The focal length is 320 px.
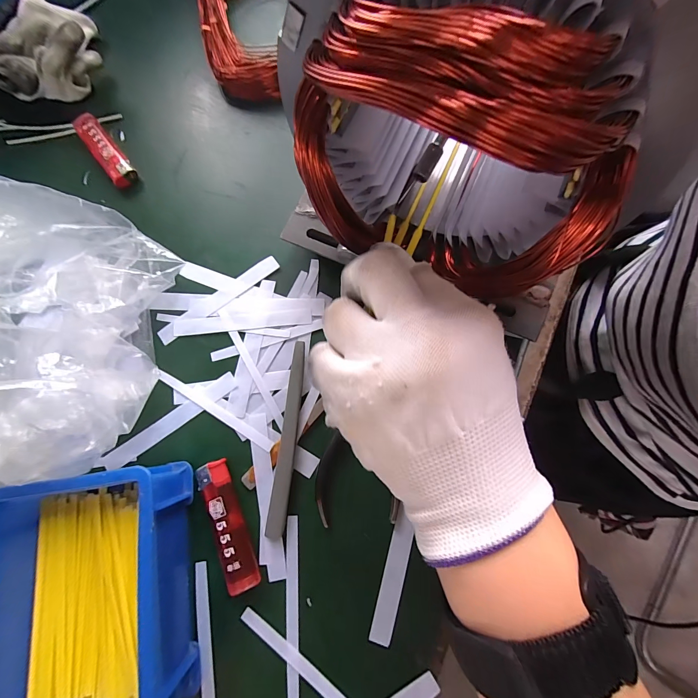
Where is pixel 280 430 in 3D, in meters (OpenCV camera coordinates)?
(-0.050, 0.059, 0.236)

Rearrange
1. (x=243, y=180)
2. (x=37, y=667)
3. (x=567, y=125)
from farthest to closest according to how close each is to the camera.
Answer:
(x=243, y=180), (x=37, y=667), (x=567, y=125)

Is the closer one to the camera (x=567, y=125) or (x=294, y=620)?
(x=567, y=125)

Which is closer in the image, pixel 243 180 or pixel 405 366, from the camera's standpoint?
pixel 405 366

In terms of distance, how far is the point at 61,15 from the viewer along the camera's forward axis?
301mm

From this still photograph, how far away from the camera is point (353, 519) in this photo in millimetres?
223

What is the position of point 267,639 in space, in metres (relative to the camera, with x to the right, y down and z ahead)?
(-0.053, 0.187, 0.209)

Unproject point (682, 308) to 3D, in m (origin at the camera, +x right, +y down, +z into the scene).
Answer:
(0.194, -0.024, 0.188)

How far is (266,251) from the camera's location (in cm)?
26.9

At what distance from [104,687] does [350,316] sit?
252 mm

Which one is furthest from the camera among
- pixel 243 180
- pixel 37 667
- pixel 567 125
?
pixel 243 180

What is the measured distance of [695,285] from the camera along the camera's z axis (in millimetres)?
185

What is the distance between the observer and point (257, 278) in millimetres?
263

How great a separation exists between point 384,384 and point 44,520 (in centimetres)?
23.9

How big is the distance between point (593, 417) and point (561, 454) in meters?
0.076

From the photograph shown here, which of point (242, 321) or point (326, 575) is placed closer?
point (326, 575)

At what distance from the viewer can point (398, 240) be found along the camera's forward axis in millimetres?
191

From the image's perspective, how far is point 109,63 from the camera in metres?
0.325

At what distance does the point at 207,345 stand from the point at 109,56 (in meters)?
0.329

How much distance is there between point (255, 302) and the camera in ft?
0.846

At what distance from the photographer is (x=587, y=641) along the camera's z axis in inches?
4.36

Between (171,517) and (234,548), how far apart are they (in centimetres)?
4.8

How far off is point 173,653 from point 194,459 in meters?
0.111
